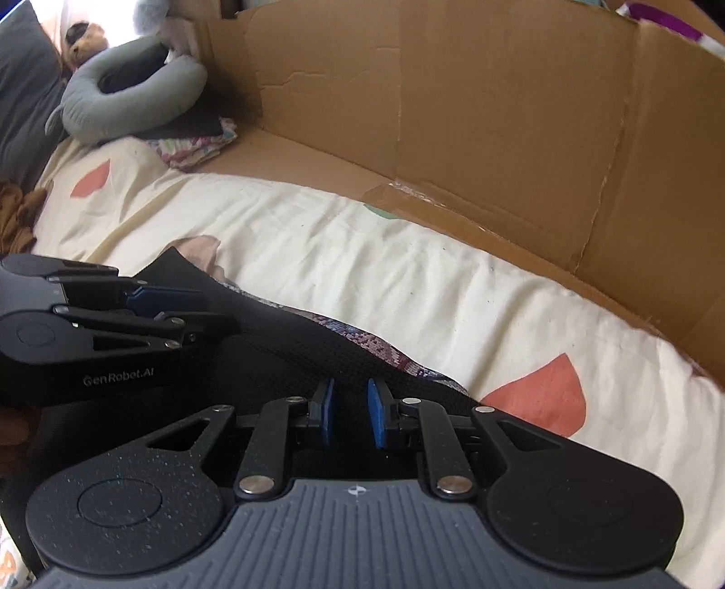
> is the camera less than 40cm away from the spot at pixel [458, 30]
Yes.
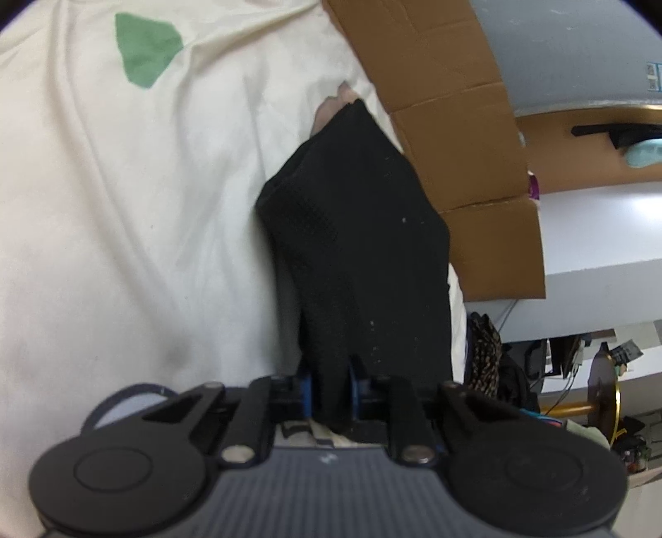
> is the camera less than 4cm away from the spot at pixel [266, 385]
No.
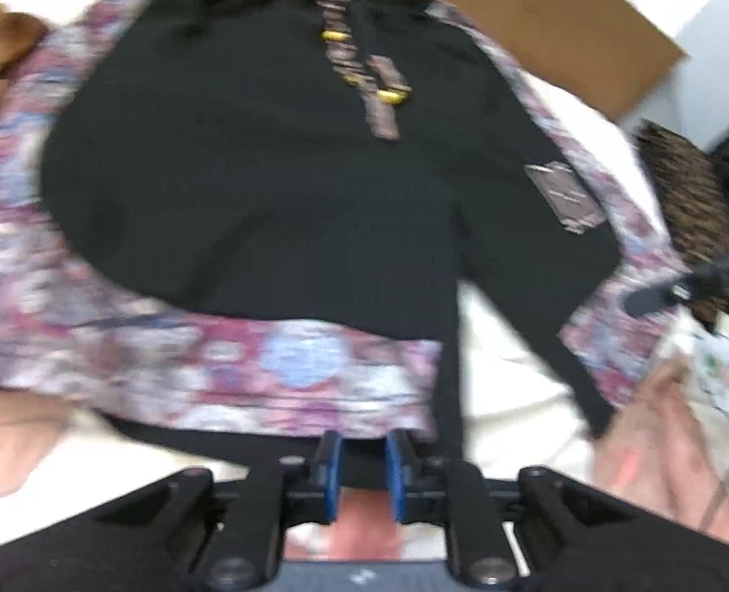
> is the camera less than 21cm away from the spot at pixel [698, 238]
No.
